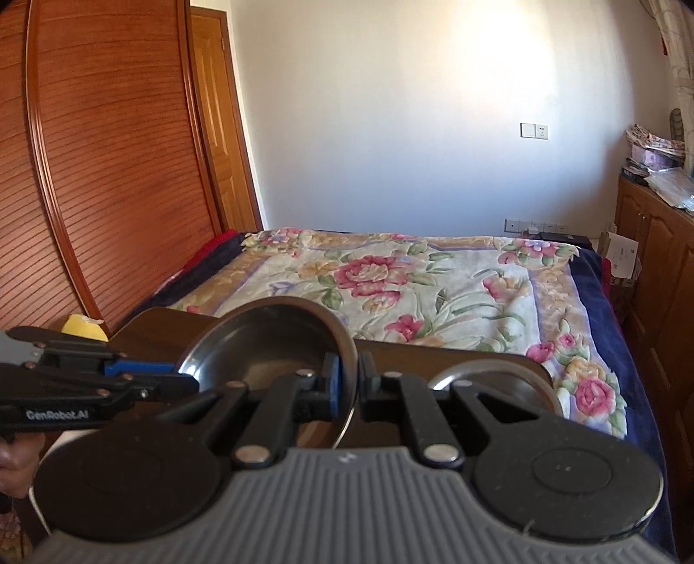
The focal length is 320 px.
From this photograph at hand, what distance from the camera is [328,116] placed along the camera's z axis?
1873 mm

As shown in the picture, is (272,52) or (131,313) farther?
(272,52)

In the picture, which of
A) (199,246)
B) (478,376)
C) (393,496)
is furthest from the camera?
(199,246)

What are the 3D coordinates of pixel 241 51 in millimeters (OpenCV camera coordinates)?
(-788, -1698, 1781)

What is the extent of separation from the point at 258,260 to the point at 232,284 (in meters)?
0.194

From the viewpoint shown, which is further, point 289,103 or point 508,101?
point 289,103

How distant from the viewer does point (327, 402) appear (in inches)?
3.79

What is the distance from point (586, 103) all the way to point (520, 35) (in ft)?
1.777

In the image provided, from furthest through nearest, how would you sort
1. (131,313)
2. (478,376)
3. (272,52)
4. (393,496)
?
(272,52), (131,313), (478,376), (393,496)

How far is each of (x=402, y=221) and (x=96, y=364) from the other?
6.629 ft

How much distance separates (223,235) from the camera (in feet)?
4.397

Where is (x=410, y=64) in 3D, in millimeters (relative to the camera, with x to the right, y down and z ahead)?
(357, -1291, 1535)

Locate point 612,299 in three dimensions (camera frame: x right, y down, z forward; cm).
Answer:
(140.3, 7.6, 128.8)

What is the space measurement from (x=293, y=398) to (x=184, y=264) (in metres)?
1.280

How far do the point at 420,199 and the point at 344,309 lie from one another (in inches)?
49.35

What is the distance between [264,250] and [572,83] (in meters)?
1.913

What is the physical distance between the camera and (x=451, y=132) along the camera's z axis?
166.6cm

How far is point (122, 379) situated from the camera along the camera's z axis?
0.139 metres

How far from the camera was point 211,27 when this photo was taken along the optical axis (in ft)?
5.015

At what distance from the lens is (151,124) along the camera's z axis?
2.994 feet

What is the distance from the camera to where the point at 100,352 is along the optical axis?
0.176 metres

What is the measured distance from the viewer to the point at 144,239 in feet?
3.229

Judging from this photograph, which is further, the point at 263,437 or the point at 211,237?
the point at 211,237
